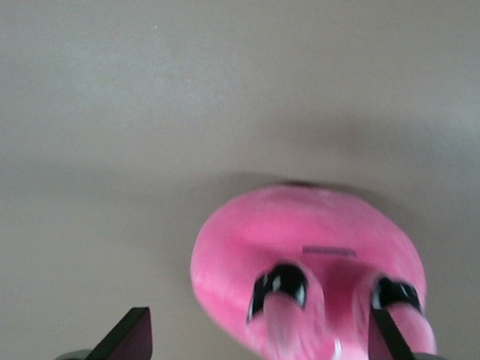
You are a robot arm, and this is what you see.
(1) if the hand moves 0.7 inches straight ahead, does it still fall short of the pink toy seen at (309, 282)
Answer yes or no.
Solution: Yes.
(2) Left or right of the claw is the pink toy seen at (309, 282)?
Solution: Right for the pink toy seen at (309, 282).
